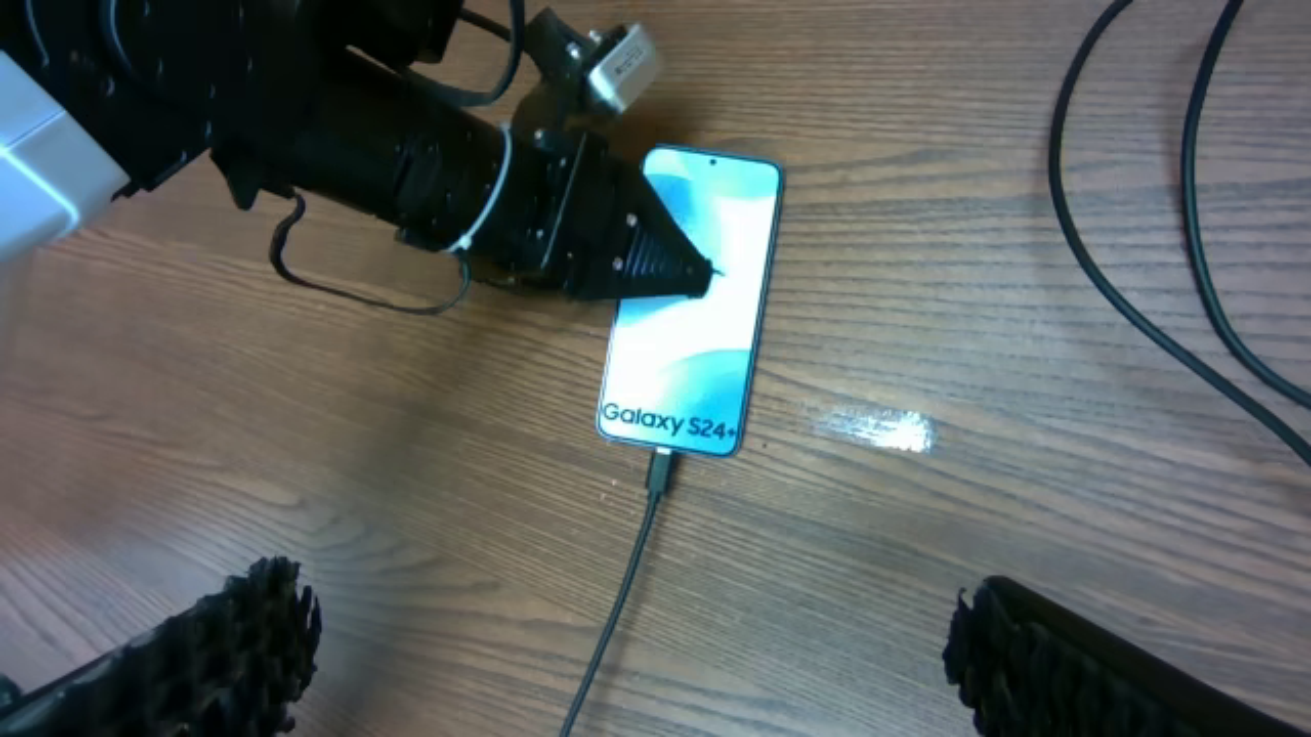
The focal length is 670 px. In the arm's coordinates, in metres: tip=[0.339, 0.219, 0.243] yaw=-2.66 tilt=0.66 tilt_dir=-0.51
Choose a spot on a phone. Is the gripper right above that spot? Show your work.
Phone: pixel (681, 365)
Spot straight below the gripper: (853, 490)
Gap right in the image ≈ -0.087 m
Gap up in the image ≈ 0.064 m
Image right, in the arm's axes = (cos(yaw), sin(yaw)) = (cos(-2.66), sin(-2.66)) = (-0.886, -0.463)
Image up, in the arm's axes = (-sin(yaw), cos(yaw)) = (0.463, -0.886)
Move = gap right × image right + gap up × image up = -0.087 × (-0.886, -0.463) + 0.064 × (0.463, -0.886) = (0.107, -0.016) m
Goal = tip + move = (0.339, 0.219) + (0.107, -0.016) = (0.446, 0.203) m
Distance to move = √(0.107² + (-0.016)²) = 0.108 m
Lined up (within 0.02 m)? 0.108 ≥ 0.02, so no
